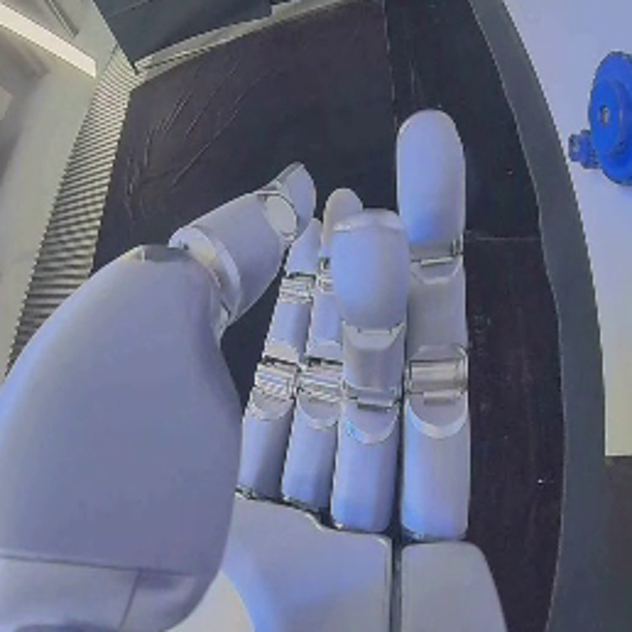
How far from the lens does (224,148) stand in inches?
37.08

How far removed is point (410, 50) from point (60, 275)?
4.406ft

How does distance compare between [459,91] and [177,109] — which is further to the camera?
[177,109]

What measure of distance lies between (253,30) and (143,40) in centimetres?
45.3

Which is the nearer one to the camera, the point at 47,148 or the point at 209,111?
the point at 209,111

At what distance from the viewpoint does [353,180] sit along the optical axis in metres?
0.826

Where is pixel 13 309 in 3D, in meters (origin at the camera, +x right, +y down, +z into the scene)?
(-1.190, -0.015, 0.954)

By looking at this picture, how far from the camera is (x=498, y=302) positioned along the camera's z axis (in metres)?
0.722

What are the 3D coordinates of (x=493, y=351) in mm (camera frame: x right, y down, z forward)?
(392, 61, 701)

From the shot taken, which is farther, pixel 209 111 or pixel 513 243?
pixel 209 111

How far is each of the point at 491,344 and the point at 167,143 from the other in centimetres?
107.0

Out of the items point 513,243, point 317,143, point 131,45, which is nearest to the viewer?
point 513,243

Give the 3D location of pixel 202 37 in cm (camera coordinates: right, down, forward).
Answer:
(-41.2, -92.2, 112.9)

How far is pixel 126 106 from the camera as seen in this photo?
113.3cm

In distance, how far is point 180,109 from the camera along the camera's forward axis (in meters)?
1.040

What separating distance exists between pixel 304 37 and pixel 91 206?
3.025 feet

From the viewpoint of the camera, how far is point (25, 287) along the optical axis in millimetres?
975

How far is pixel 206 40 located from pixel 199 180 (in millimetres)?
594

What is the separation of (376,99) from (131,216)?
0.818 m

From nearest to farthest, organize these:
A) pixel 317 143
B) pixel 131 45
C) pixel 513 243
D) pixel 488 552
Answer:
1. pixel 488 552
2. pixel 513 243
3. pixel 317 143
4. pixel 131 45

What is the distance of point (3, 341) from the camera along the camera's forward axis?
916mm

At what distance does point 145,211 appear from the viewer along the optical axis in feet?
3.110

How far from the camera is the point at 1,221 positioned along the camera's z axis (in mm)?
1105
